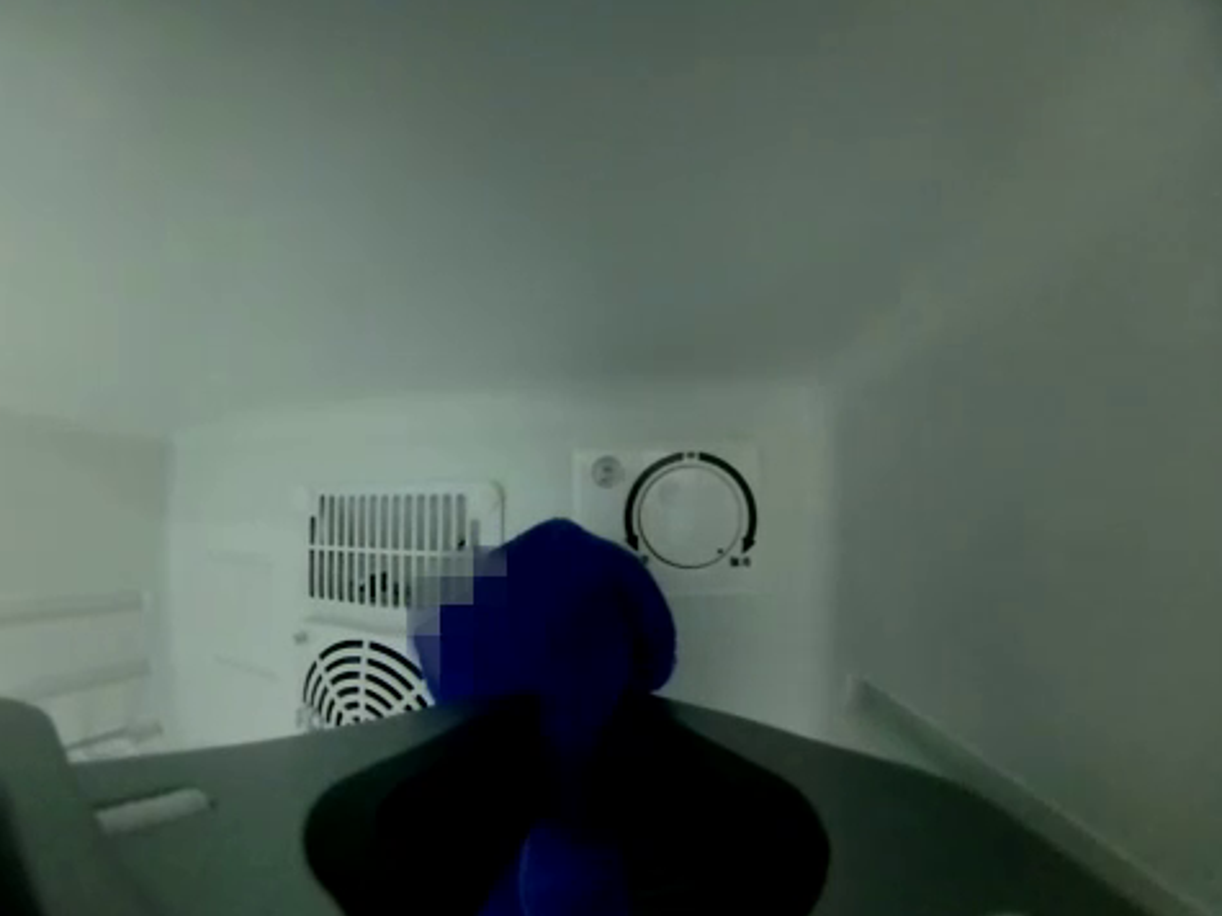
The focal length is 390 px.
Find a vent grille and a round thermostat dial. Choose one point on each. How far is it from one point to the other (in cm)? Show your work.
Vent grille: at (374, 544), depth: about 14.8 cm
Round thermostat dial: at (688, 515), depth: about 13.0 cm
Offset across the image: about 12.2 cm
Depth offset = 14.8 - 13.0 = 1.8 cm
Distance = sqrt(offset across the image^2 + depth offset^2) = sqrt(12.2^2 + 1.8^2) = 12.3 cm
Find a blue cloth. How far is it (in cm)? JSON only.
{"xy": [562, 621], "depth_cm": 9.1}
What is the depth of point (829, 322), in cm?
8.2
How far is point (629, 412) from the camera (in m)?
0.132
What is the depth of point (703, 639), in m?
0.128
